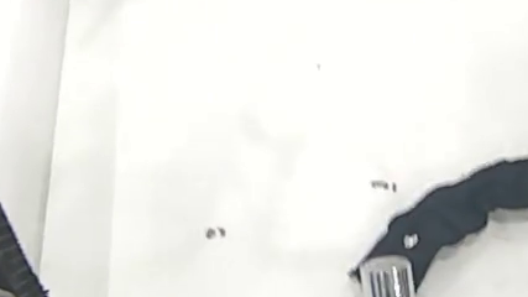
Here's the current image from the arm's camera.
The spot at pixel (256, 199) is 0 mm above the tabletop.
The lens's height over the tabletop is 250 mm.
